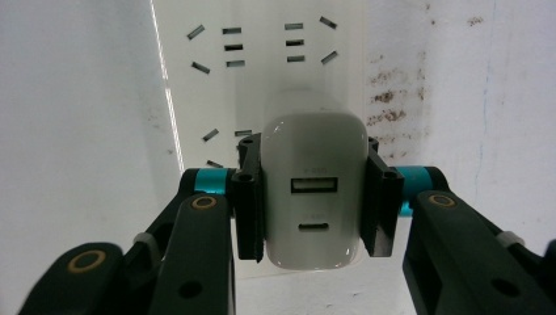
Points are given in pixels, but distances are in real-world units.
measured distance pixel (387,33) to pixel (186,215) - 135 mm
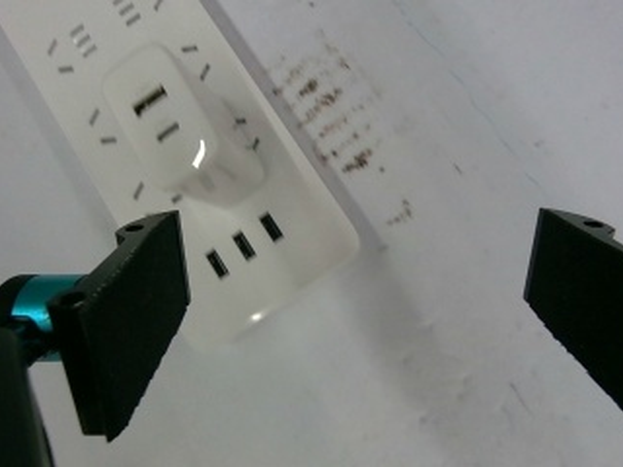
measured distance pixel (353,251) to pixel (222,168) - 62 mm
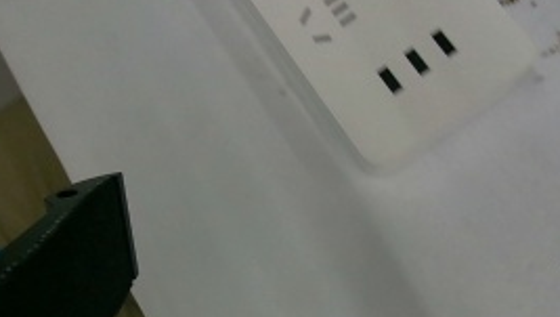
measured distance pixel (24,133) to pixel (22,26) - 159 mm
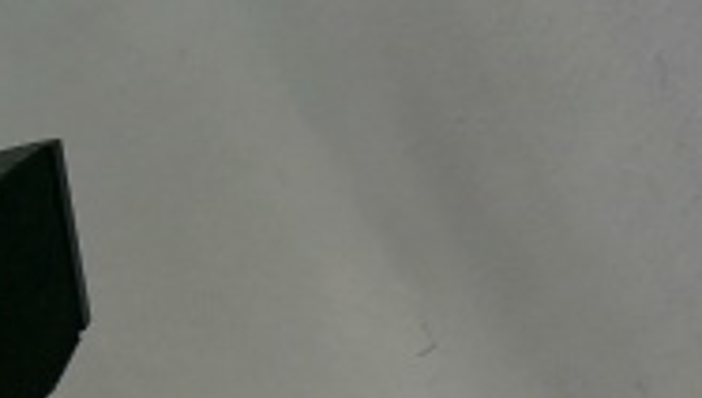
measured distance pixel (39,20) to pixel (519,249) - 123 mm
